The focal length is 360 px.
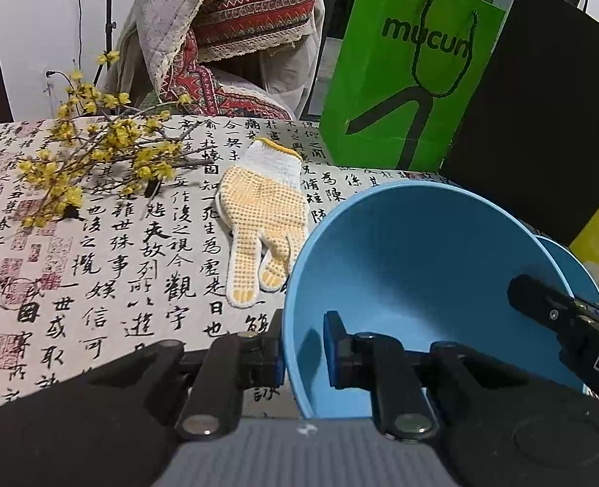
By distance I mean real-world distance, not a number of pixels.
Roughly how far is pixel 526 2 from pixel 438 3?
0.136 m

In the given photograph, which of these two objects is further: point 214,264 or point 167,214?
point 167,214

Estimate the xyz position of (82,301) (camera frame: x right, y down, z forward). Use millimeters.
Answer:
(-196, 54, 283)

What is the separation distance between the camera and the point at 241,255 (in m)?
0.351

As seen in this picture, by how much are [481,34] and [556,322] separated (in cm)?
39.6

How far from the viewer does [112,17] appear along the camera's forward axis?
3.942 feet

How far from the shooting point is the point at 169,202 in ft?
1.266

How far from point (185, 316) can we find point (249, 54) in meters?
0.966

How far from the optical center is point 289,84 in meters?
1.061

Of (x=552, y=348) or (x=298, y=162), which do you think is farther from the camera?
(x=298, y=162)

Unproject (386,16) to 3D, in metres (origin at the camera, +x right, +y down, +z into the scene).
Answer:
(0.097, -0.254, 0.341)

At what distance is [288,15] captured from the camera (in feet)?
2.659

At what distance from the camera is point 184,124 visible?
19.58 inches

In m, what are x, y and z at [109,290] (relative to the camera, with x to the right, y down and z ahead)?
(-0.173, 0.044, 0.298)

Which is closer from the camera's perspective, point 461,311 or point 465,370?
point 465,370

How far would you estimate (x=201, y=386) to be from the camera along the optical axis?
7.5cm

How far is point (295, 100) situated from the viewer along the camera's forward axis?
1.106m

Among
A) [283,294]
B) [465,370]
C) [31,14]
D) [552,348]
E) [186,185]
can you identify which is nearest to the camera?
[465,370]

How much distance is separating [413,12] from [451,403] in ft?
1.352

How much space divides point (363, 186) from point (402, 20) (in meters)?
0.221

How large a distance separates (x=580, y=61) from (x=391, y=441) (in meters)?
0.524

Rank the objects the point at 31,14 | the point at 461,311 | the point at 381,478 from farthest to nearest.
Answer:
the point at 31,14, the point at 461,311, the point at 381,478

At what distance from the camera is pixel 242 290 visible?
325 millimetres
